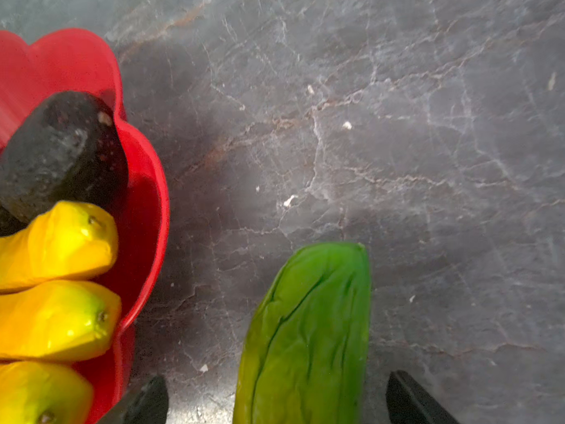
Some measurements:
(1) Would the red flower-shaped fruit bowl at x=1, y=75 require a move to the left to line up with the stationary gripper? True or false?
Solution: False.
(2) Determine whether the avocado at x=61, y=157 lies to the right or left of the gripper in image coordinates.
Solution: Left.
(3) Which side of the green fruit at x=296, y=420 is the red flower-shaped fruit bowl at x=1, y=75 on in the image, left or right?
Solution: Left.
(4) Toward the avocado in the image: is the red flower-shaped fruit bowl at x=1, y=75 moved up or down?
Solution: Down.
